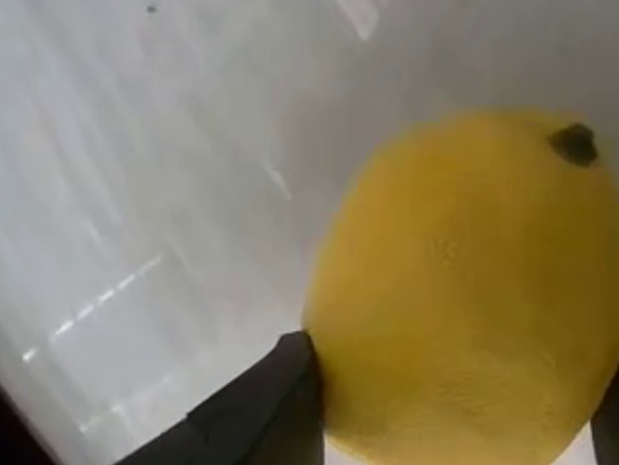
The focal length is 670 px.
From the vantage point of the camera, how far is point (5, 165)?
0.507 ft

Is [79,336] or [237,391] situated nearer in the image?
[237,391]

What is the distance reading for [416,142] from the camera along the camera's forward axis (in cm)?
9.5

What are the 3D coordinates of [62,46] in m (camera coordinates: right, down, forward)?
(-0.049, -0.037, 0.142)

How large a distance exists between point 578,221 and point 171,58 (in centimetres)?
8.7

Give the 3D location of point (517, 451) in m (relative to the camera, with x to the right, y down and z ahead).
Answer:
(0.029, 0.030, 0.089)

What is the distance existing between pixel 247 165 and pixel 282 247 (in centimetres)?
1.8

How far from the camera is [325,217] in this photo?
0.136 meters

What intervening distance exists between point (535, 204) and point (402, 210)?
0.71 inches

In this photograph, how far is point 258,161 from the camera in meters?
0.137

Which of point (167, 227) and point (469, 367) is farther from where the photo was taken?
point (167, 227)

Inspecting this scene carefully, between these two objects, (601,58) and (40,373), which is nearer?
(601,58)

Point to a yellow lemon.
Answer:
[478,305]

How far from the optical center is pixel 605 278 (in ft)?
0.276

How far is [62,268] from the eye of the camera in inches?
6.24

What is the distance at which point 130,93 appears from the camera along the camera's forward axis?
0.460 feet

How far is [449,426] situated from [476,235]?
2.7 centimetres

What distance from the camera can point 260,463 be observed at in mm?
72
